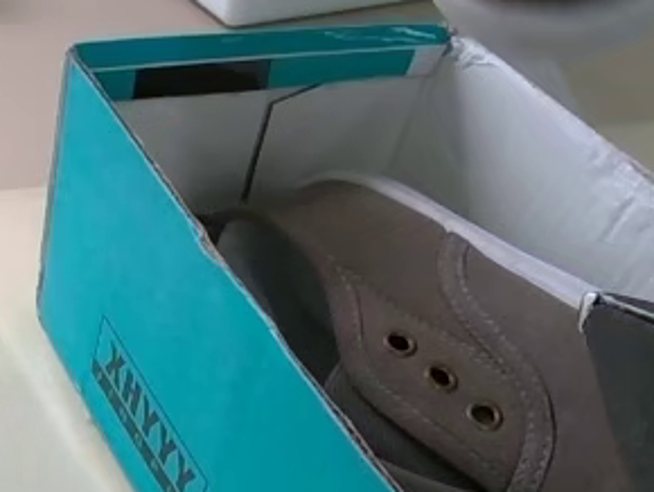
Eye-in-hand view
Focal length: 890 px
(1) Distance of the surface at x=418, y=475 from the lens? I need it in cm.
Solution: 19.5
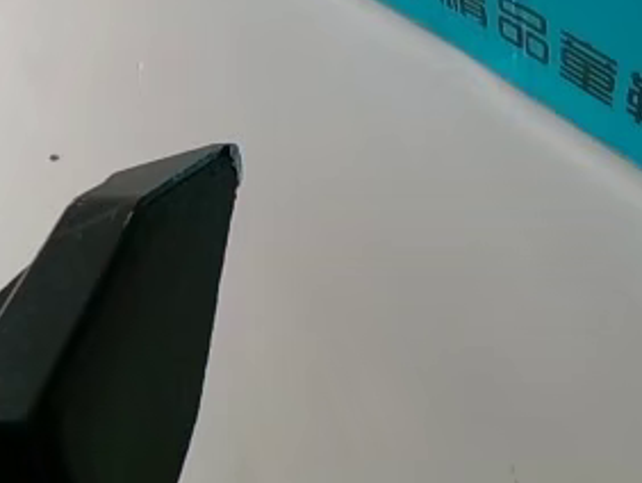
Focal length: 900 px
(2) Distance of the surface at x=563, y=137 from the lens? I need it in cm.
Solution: 22.6
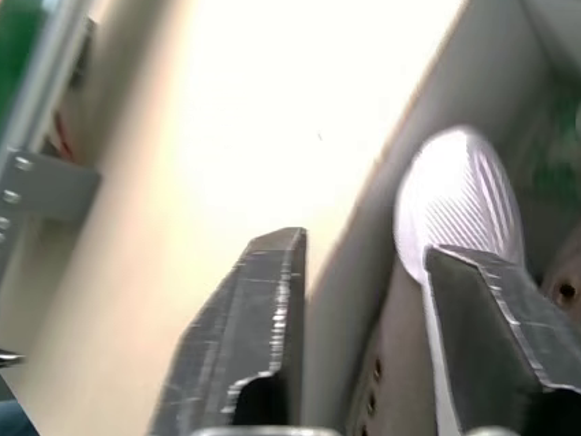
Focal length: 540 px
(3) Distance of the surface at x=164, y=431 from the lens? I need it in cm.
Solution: 5.7
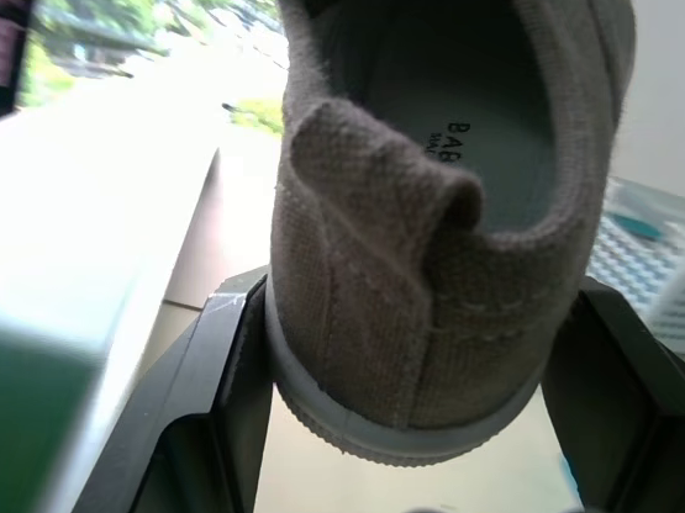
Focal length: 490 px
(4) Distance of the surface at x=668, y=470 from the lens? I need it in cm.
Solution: 6.1
